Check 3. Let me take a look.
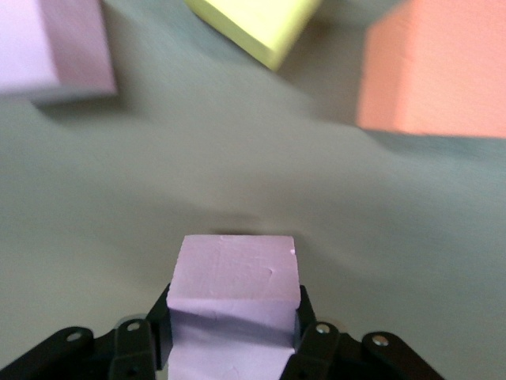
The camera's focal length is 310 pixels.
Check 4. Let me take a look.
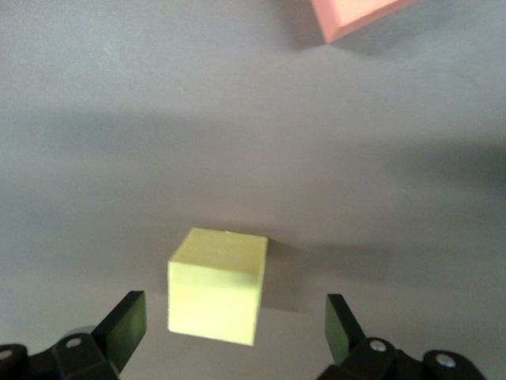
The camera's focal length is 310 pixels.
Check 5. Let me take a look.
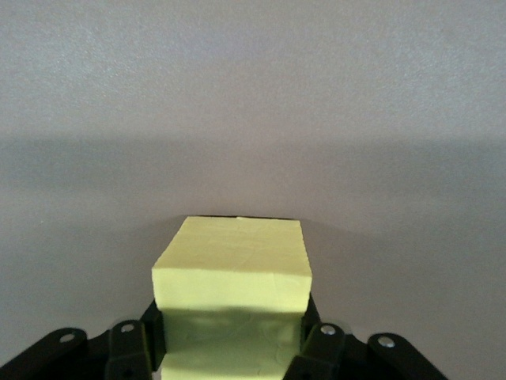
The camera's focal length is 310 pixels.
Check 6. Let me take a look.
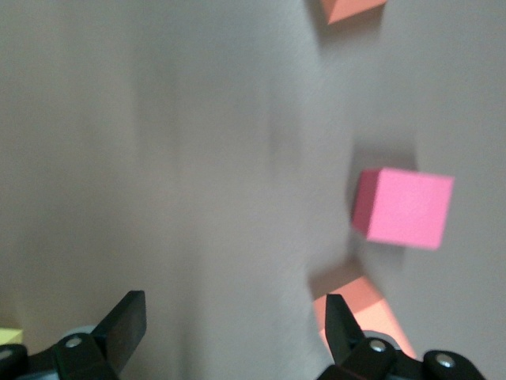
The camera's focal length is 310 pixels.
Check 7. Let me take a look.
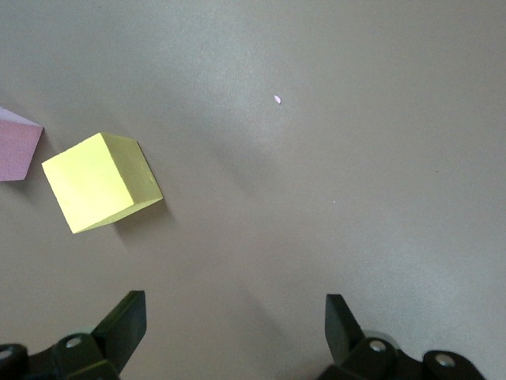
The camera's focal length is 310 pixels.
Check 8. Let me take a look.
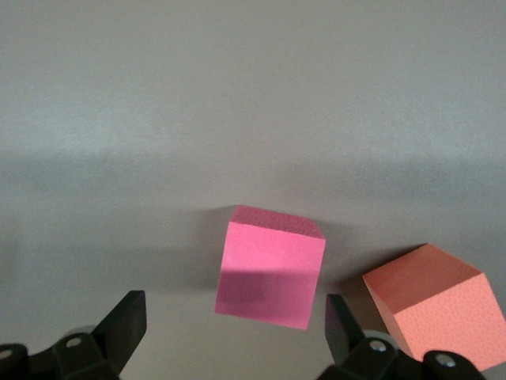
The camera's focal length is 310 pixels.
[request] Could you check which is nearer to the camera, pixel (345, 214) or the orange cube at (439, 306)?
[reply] the orange cube at (439, 306)
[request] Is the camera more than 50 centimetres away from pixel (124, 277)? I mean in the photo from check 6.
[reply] no
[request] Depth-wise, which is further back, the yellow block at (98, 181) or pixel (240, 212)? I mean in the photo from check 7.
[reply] pixel (240, 212)
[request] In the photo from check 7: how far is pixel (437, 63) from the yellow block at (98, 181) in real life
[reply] 30.2 centimetres
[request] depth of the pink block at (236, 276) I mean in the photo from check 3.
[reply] 14.2 centimetres
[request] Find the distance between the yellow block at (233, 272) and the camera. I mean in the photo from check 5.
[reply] 11.8 centimetres
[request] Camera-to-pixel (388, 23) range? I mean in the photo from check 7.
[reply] 26.6 centimetres
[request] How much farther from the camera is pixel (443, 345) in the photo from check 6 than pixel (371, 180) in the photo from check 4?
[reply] 8.2 centimetres
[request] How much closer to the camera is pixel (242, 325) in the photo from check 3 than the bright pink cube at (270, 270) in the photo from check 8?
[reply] 5.6 centimetres
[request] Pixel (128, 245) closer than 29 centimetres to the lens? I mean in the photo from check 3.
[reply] yes
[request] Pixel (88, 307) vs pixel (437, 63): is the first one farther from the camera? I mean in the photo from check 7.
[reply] yes
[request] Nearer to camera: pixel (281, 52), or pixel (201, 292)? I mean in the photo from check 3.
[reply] pixel (201, 292)
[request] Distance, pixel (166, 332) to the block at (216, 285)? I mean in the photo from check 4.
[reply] 13.4 centimetres
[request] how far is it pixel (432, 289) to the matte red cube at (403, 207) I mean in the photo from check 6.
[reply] 12.3 centimetres
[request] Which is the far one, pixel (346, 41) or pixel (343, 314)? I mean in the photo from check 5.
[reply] pixel (343, 314)
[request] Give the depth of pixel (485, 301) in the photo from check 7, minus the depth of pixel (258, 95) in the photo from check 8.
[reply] 4.4 centimetres
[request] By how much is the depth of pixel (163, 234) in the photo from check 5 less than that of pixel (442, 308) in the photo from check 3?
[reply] 4.3 centimetres
